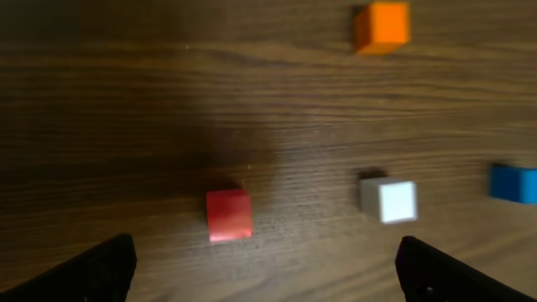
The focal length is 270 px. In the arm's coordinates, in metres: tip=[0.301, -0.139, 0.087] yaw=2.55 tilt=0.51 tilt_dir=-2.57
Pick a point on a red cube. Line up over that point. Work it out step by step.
Red cube: pixel (228, 215)
Going straight down, the gripper lands at: (240, 210)
Offset right in the picture ≈ -0.007 m
Offset up in the picture ≈ -0.004 m
Picture right, in the arm's axes = (cos(yaw), sin(yaw)) = (cos(2.55), sin(2.55)) = (-0.830, 0.558)
Picture up, in the arm's axes = (-sin(yaw), cos(yaw)) = (-0.558, -0.830)
Move = offset right × picture right + offset up × picture up = -0.007 × (-0.830, 0.558) + (-0.004) × (-0.558, -0.830) = (0.008, -0.001) m
Goal = tip + move = (0.301, -0.139) + (0.008, -0.001) = (0.309, -0.140) m
Length of the move = √(0.008² + (-0.001)²) = 0.008 m
Lined up already (within 0.02 m)? 0.008 < 0.02, so yes
